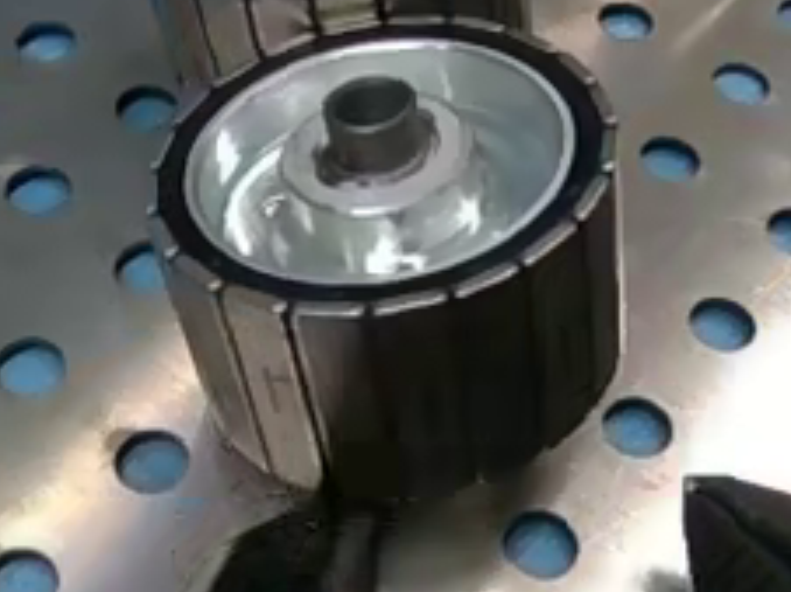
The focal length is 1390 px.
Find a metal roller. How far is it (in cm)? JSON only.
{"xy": [386, 204], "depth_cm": 10.9}
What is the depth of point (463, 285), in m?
0.102
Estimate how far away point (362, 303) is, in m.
0.102
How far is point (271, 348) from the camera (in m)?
0.106
